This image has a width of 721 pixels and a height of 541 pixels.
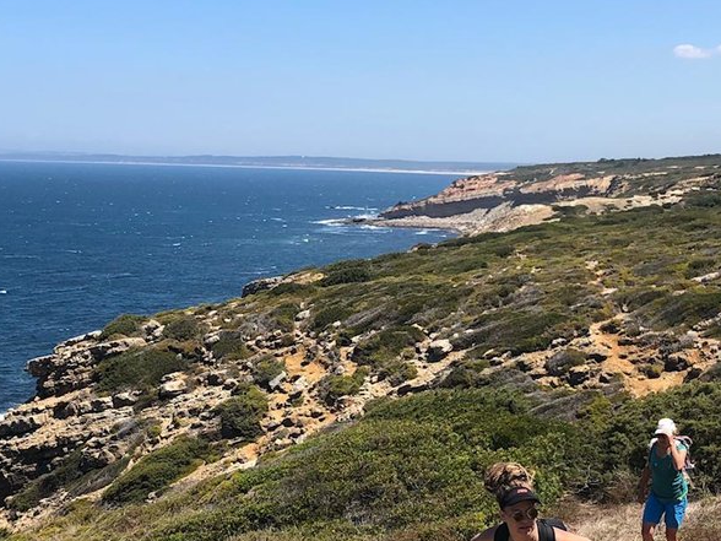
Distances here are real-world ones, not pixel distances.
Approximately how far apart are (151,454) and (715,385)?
15734mm

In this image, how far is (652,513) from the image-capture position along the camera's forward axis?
987 centimetres

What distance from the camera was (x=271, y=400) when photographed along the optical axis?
93.6 feet

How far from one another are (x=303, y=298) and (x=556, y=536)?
125ft

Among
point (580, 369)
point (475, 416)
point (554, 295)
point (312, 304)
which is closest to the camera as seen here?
point (475, 416)

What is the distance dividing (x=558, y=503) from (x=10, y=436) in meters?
23.1

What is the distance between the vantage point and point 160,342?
36.7m

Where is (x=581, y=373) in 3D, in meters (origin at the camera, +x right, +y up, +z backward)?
(5.43, -2.57, -21.98)

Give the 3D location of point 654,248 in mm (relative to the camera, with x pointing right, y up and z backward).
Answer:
(13723, 899, -42577)

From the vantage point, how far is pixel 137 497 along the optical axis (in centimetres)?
2240

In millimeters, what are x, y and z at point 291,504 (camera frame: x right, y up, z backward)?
(-1191, -4039, -15148)

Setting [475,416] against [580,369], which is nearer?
[475,416]

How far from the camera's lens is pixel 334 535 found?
13.5 meters

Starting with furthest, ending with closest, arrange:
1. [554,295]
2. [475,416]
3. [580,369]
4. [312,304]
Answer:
[312,304] → [554,295] → [580,369] → [475,416]

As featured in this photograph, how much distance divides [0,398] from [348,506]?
3906 cm

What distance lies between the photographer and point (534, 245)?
167 ft

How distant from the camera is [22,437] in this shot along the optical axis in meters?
30.6

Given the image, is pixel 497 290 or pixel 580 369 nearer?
pixel 580 369

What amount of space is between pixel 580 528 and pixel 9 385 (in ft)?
147

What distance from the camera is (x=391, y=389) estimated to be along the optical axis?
26610 millimetres

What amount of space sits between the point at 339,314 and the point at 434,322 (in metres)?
5.68

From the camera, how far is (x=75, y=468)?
27.8m
